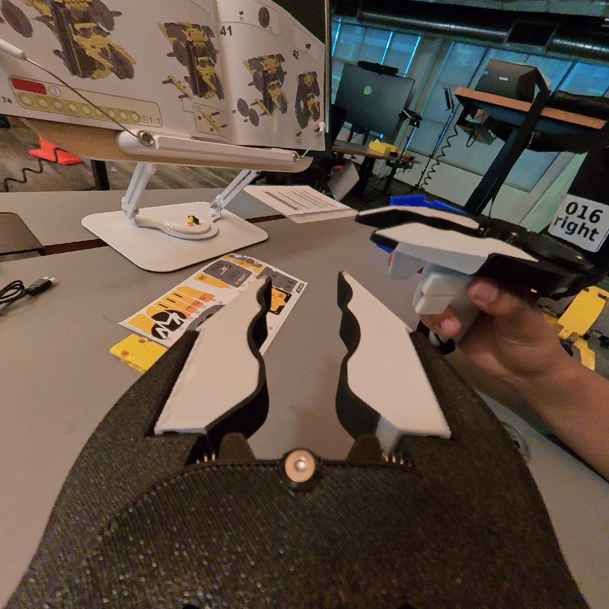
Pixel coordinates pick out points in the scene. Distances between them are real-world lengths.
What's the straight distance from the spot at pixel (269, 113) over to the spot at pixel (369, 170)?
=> 173.7 inches
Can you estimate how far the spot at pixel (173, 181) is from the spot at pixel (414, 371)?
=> 120.9 inches
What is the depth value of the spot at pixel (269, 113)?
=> 11.8 inches
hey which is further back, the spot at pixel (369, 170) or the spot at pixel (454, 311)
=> The spot at pixel (369, 170)
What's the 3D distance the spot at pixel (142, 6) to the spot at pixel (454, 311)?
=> 13.5 inches
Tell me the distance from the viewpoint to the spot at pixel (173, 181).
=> 100.2 inches
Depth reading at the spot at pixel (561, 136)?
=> 58.8 inches
